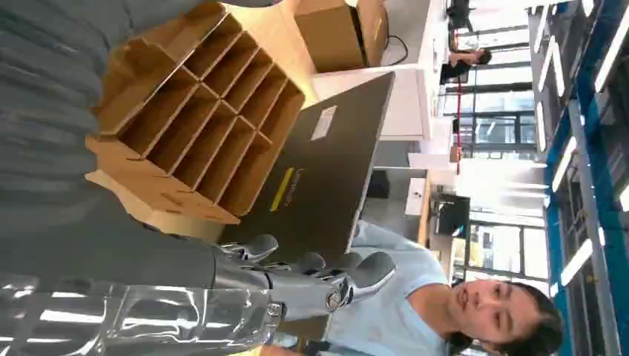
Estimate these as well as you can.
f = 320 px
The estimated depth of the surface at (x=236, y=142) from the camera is 34.7 cm.
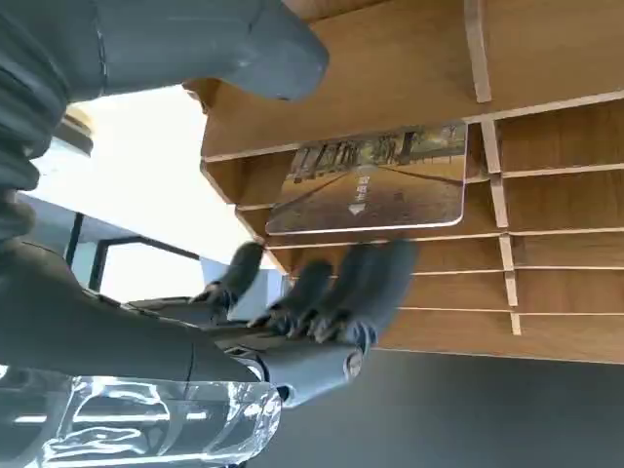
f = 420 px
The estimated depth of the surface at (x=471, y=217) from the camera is 15.3 cm.
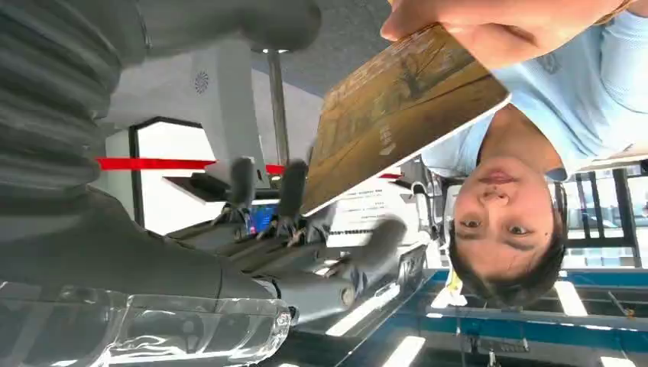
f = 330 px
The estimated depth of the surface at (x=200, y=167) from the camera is 139.9 cm.
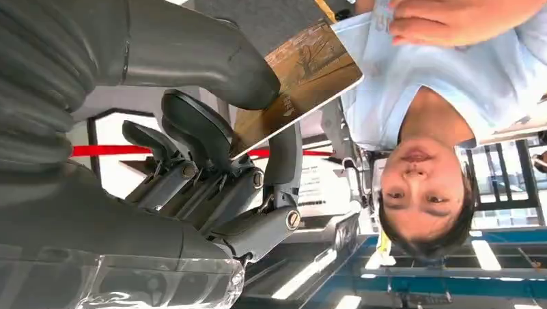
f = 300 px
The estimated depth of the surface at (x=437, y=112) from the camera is 60.9 cm.
